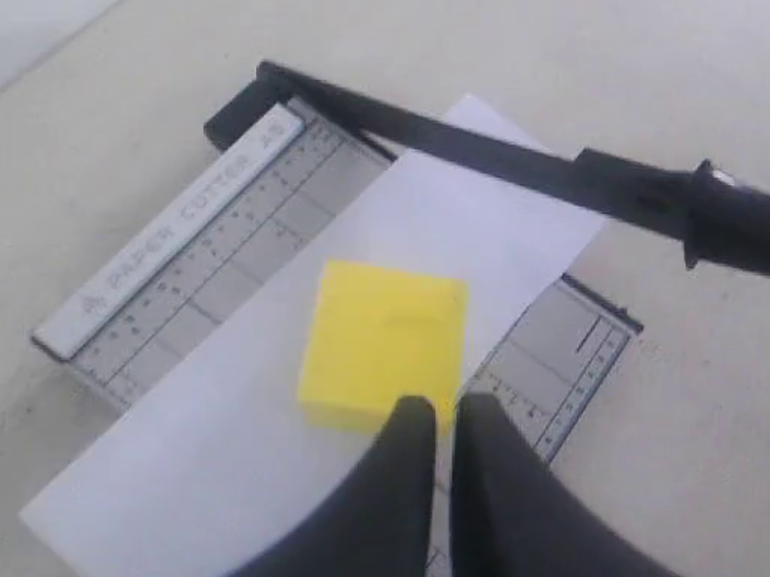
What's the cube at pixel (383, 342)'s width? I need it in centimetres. 6.1 cm, roughly.
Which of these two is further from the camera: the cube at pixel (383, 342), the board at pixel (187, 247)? The board is further away.
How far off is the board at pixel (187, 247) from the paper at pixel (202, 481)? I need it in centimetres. Roughly 10.8 cm in a straight line.
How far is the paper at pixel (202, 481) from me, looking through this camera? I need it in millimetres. Somewhere near 313 mm.
